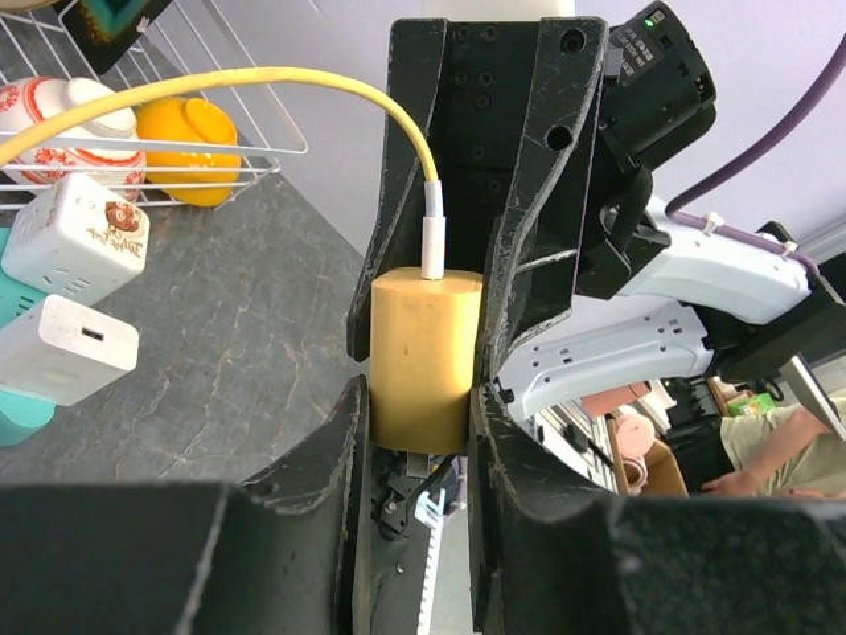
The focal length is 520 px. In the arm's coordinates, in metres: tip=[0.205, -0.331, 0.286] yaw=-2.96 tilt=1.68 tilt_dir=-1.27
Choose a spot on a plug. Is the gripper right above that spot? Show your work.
Plug: at (77, 241)
Spot straight below the gripper: (424, 383)
Gap right in the picture ≈ -0.106 m
Gap up in the picture ≈ 0.157 m
Picture right, in the arm's axes = (cos(yaw), sin(yaw)) = (cos(-2.96), sin(-2.96)) = (-0.984, -0.181)
Picture up, in the arm's axes = (-sin(yaw), cos(yaw)) = (0.181, -0.984)
Move = gap right * picture right + gap up * picture up = -0.106 * (-0.984, -0.181) + 0.157 * (0.181, -0.984) = (0.133, -0.135) m
Goal = tip + move = (0.205, -0.331) + (0.133, -0.135) = (0.338, -0.466) m
Distance to move = sqrt(0.133^2 + (-0.135)^2) = 0.190 m
Lined up (within 0.02 m)? 0.190 >= 0.02, so no
